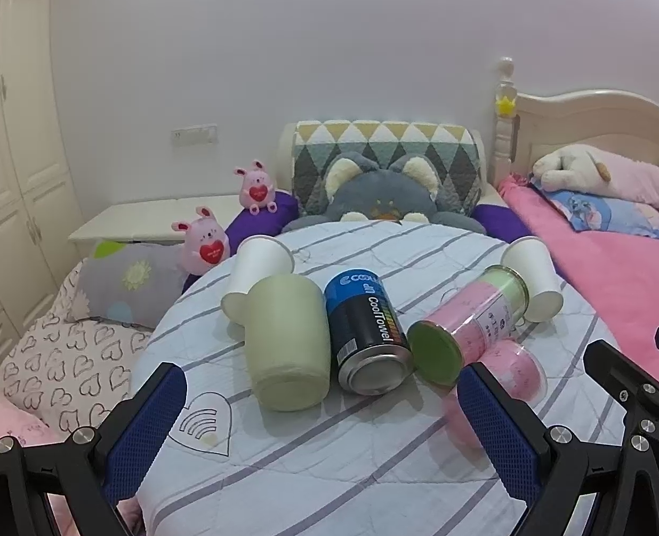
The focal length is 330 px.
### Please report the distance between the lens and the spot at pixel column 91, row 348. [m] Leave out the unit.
0.846

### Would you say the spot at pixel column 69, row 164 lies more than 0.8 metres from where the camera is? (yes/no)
Yes

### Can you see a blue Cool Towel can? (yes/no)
Yes

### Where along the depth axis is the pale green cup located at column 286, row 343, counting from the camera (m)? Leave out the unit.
0.240

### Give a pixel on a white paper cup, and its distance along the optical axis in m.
column 258, row 267, 0.335 metres

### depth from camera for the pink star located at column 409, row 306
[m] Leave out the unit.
Can't see any pink star

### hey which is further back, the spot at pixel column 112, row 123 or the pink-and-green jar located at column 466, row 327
spot at pixel column 112, row 123

